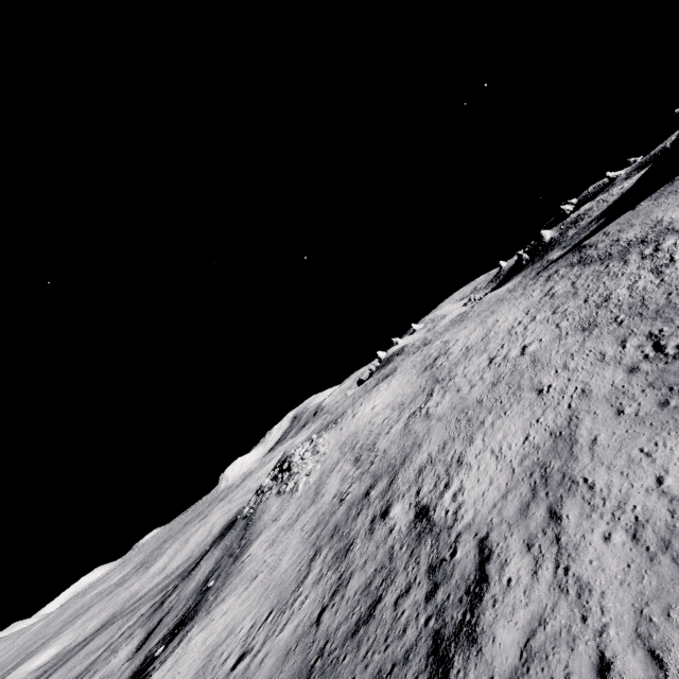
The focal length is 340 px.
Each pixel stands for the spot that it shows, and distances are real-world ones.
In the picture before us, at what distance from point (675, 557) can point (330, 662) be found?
11.9m

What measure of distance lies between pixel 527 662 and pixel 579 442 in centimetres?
857

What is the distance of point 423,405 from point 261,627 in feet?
64.2

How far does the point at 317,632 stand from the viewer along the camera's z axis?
1495cm

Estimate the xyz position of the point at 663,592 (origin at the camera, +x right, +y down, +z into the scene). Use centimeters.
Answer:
(737, 576, 772)

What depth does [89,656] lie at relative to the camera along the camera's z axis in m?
77.5

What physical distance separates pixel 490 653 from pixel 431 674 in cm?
194

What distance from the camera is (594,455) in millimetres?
12836

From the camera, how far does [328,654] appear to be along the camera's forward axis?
13.4 m

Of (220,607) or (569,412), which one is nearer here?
(569,412)

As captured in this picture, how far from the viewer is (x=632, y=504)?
1013 centimetres

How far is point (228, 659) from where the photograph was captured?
1797 centimetres

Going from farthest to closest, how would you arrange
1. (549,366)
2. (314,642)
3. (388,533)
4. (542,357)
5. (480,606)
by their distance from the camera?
(542,357)
(549,366)
(388,533)
(314,642)
(480,606)

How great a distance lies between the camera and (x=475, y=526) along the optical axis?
14.0 m

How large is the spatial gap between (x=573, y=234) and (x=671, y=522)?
6497 centimetres

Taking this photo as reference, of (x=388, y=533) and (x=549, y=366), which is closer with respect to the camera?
(x=388, y=533)

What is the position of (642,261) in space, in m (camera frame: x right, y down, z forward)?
(22.00, -5.66, 24.66)

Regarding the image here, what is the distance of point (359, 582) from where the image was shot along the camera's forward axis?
16.0m

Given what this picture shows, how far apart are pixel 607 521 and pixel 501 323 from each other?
28198mm

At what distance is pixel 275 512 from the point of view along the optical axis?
34.2 m

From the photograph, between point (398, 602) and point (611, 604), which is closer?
point (611, 604)

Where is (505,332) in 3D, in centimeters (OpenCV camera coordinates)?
(1579, -66, 3228)

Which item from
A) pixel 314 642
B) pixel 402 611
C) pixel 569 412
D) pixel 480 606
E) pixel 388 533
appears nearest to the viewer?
pixel 480 606
